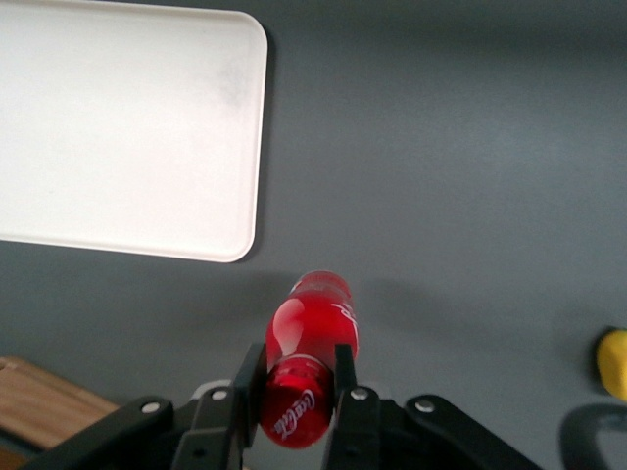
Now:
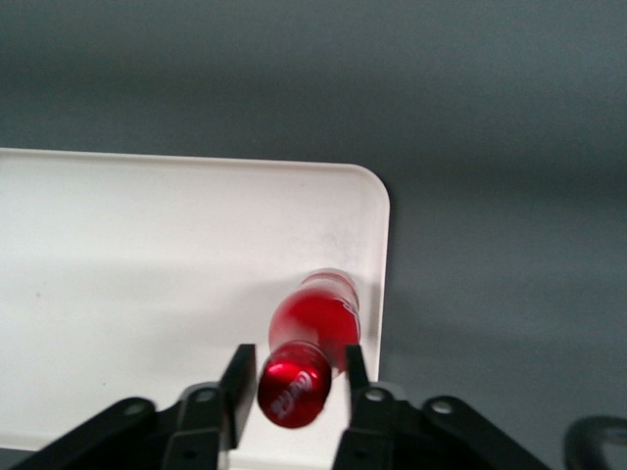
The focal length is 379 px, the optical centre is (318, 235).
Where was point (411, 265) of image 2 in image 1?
[287, 97]
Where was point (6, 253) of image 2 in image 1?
out of view
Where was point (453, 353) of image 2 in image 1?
[317, 167]
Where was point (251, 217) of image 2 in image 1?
[164, 57]
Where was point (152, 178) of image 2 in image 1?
[84, 23]
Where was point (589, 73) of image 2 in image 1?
out of view
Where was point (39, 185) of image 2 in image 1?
out of view
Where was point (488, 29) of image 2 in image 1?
out of view
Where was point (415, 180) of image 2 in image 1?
[291, 28]
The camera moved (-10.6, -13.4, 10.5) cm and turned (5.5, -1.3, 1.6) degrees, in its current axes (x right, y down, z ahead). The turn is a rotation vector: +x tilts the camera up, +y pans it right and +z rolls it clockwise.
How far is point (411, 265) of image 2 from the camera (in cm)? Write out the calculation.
Same point in image 1: (287, 97)
Lens distortion: small
With the camera's turn undone = (287, 97) rotated by (-5.5, 1.3, -1.6) degrees = (293, 138)
Parallax in y = 138 - 265 = -127 px
Pixels from centre = 138 - 235 = -97 px
Depth = (focal length · move down - pixels from centre · move ahead) / parallax = (379 · (-13.4) - (-97) · 10.5) / (-127) = (-5078.6 - (-1018.5)) / (-127) = -4060.1 / (-127) = 32.0 cm
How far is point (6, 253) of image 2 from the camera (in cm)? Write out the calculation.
Same point in image 1: out of view, so can't triangulate
Depth ≈ 34.0 cm
